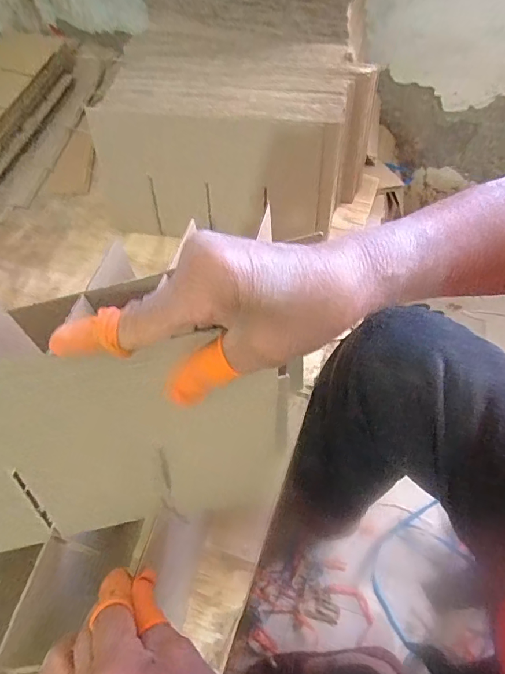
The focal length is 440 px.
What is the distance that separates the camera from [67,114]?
865mm

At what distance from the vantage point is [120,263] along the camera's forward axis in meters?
0.444

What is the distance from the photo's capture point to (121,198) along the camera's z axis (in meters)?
0.692

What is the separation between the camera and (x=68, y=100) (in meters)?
0.865

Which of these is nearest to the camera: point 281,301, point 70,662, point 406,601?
point 281,301

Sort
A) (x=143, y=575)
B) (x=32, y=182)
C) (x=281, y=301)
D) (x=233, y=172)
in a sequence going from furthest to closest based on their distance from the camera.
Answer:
(x=32, y=182), (x=233, y=172), (x=143, y=575), (x=281, y=301)

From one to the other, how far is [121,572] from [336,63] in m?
0.655

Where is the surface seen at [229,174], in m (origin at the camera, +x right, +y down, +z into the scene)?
(-0.030, -0.224, 0.633)

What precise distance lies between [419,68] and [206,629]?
0.953 metres

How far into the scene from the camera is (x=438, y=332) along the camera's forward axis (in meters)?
0.390

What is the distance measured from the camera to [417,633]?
0.671 metres

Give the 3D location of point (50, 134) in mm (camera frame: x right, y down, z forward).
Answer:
(-364, -363, 850)

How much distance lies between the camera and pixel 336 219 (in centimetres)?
71.4

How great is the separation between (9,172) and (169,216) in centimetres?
31.9

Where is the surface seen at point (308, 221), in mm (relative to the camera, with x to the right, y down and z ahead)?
(88, -174, 683)

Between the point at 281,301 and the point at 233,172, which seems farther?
the point at 233,172

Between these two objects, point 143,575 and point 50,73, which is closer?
point 143,575

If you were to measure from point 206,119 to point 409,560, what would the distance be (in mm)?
763

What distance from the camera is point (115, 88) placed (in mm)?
611

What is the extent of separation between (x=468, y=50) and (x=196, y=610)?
3.139 ft

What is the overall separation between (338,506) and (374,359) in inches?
10.98

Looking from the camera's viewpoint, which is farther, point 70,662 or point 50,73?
point 50,73

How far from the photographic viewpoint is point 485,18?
749 mm
